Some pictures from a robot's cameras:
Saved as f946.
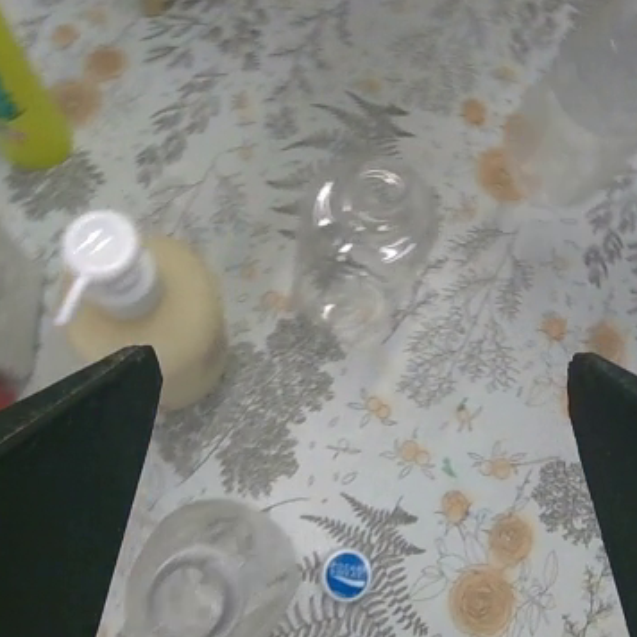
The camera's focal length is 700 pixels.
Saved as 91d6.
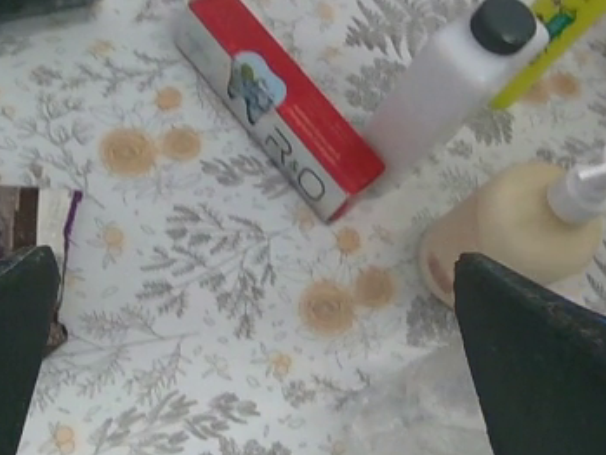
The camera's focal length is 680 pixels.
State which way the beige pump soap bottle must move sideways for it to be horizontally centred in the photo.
Left.
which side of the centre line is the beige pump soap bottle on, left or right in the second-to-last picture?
Left.
